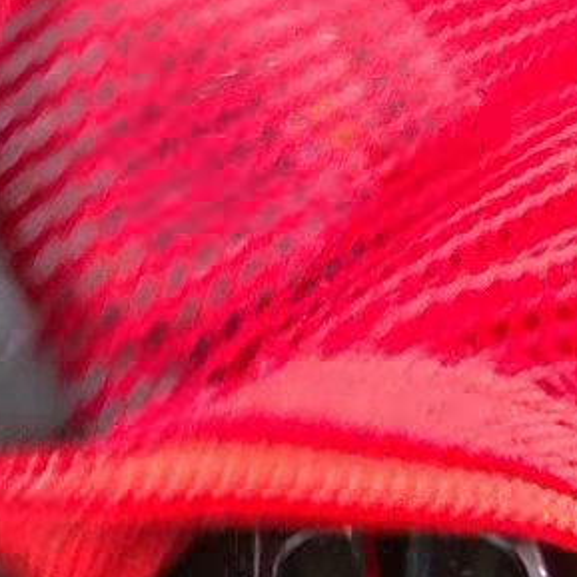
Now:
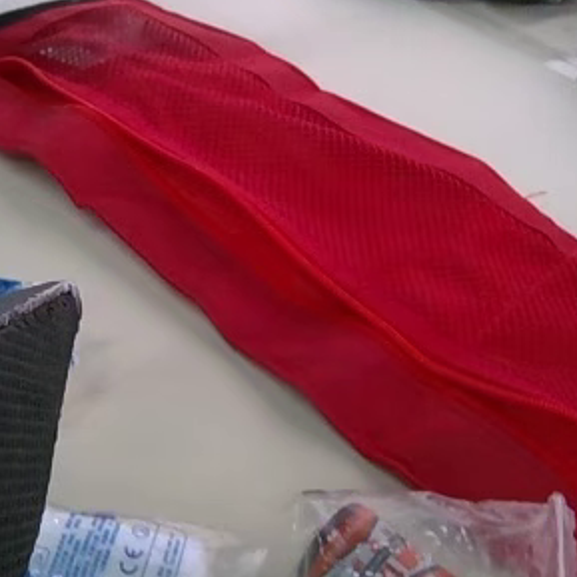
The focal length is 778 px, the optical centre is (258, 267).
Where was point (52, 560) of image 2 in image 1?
out of view
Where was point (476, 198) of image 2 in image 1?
out of view
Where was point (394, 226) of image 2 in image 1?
out of view
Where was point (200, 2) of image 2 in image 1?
out of view
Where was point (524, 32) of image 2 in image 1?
out of view
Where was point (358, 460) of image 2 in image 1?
out of view
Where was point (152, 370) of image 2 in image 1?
out of view
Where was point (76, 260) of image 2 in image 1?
out of view
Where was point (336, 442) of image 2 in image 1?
out of view
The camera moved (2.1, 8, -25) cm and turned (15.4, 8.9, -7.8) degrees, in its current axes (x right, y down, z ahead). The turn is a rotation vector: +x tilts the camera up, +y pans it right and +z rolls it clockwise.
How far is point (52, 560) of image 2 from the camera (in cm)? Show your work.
In image 1: out of view, so can't triangulate
Estimated depth ≈ 18.8 cm
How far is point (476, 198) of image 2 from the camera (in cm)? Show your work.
In image 1: out of view, so can't triangulate
Estimated depth ≈ 34.0 cm
